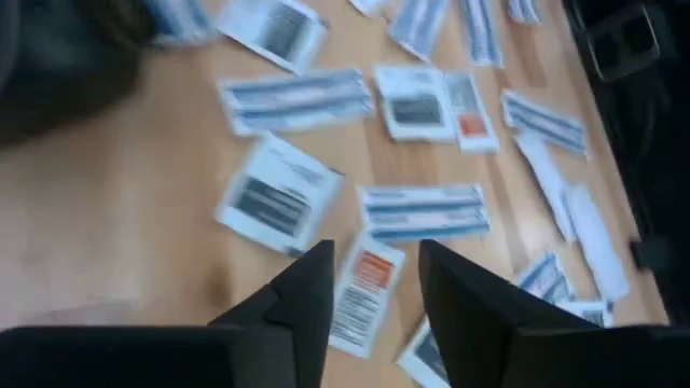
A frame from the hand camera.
Vertical direction of the small packet at (284, 189) from the thin white packet at (374, 262) in the frame: up
Decreasing the gripper's distance from the small packet at (284, 189) requires a lateral move to the left.
